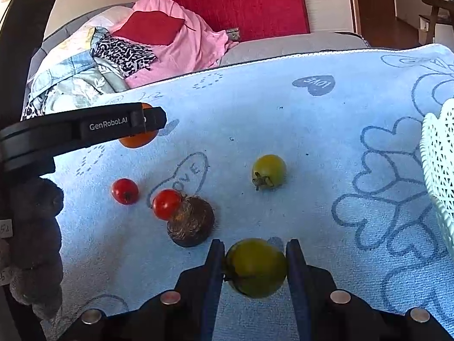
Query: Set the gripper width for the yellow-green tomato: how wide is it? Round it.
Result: 0.03 m.
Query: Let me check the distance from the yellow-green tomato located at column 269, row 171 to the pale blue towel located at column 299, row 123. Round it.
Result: 0.10 m.
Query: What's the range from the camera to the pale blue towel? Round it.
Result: 0.28 m.
